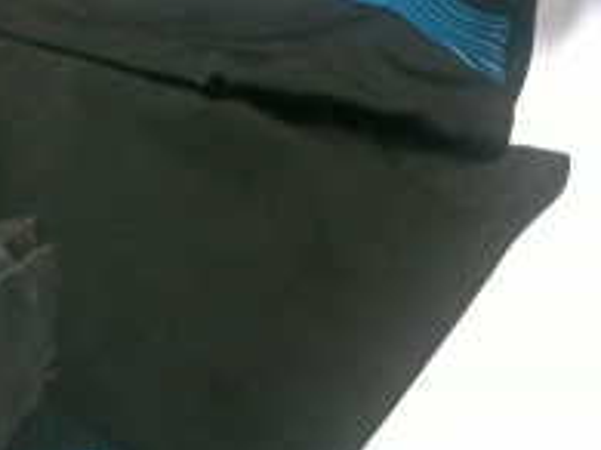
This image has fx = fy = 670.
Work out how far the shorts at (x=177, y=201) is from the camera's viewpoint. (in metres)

It's 0.228 m away.

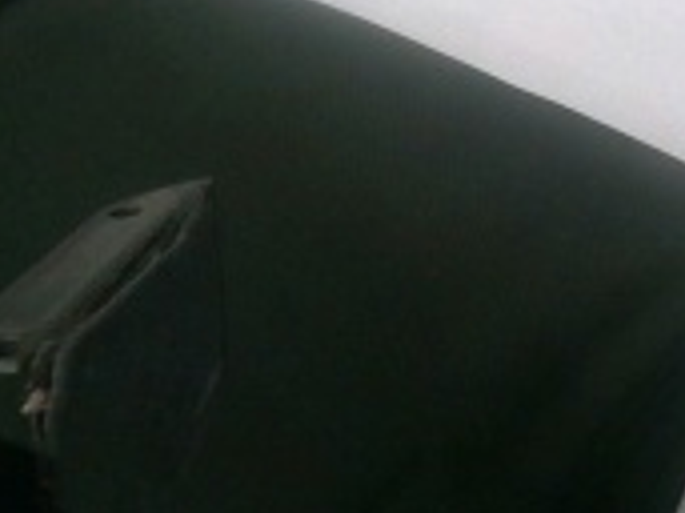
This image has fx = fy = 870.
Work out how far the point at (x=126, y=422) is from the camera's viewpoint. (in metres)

It's 0.079 m away.

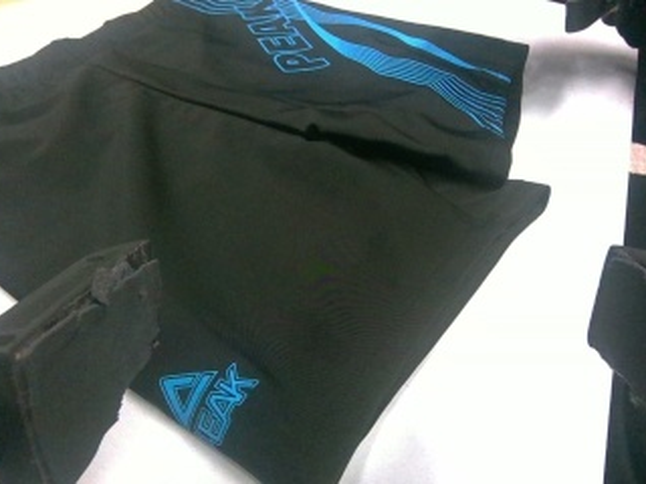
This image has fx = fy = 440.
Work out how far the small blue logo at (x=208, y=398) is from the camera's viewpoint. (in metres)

It's 0.152 m away.

